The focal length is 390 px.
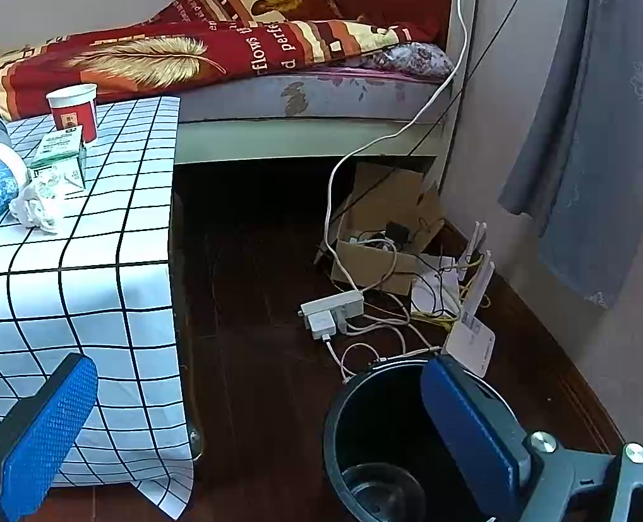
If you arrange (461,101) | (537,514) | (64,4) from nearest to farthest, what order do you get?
(537,514)
(461,101)
(64,4)

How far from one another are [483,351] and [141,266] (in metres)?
0.741

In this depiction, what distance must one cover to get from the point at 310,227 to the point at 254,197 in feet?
0.795

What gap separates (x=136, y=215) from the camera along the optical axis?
0.973 feet

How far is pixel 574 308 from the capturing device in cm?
70.3

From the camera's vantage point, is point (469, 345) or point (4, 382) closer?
point (4, 382)

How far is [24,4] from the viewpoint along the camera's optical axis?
130.7 cm

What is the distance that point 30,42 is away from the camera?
1437 millimetres

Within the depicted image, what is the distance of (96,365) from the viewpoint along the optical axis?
0.920 feet

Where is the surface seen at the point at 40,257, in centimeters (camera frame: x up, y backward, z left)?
(0.0, -23.8, 21.2)

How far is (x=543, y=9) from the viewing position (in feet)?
2.031

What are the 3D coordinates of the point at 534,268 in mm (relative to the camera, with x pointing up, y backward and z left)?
(-22, -817, -505)

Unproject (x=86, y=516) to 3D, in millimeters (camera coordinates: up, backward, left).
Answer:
(-404, -417, 338)

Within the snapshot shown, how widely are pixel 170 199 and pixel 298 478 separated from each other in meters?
0.476

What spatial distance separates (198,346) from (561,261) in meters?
0.685

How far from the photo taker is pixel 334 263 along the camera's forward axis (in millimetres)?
915

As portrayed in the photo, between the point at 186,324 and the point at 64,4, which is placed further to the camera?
the point at 64,4

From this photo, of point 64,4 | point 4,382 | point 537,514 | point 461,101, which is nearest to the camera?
point 537,514

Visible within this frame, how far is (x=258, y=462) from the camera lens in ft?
1.856

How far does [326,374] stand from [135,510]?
430mm

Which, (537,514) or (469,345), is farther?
(469,345)

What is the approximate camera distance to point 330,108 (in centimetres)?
84.2

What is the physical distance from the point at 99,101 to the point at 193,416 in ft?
1.983
